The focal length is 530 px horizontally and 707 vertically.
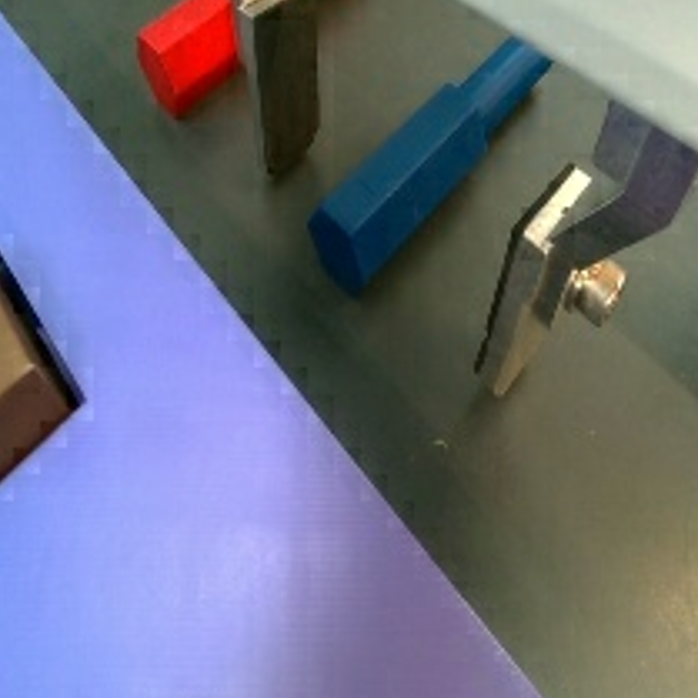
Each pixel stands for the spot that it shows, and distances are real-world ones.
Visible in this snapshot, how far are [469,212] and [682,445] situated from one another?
76mm

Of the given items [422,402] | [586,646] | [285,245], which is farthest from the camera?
[285,245]

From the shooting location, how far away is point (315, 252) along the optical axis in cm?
15.7

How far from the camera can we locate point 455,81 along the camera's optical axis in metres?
0.189

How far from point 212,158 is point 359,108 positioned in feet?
0.172

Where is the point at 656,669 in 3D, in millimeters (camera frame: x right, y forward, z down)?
(65, 110, 51)

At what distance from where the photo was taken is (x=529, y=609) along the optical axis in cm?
11.5

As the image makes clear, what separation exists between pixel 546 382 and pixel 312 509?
0.090 m

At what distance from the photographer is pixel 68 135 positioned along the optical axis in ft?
0.328

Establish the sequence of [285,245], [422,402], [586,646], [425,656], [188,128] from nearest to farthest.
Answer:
[425,656]
[586,646]
[422,402]
[285,245]
[188,128]

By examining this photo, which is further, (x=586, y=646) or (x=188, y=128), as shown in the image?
(x=188, y=128)

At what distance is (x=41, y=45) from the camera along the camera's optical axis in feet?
0.658

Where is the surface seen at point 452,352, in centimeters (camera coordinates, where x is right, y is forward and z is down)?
(2.8, 14.3, 0.1)

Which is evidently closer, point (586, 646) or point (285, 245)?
point (586, 646)

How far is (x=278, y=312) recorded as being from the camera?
14.8 cm

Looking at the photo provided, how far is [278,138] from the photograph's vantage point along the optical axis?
0.533 feet

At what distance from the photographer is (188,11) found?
0.572 feet

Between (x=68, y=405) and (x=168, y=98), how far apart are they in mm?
124

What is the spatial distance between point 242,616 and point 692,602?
105 millimetres

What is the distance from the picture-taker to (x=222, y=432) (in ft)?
0.244

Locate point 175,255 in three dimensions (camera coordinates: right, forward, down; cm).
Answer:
(-2.9, 8.8, -1.2)

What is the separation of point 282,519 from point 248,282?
91mm

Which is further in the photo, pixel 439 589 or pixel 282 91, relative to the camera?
pixel 282 91
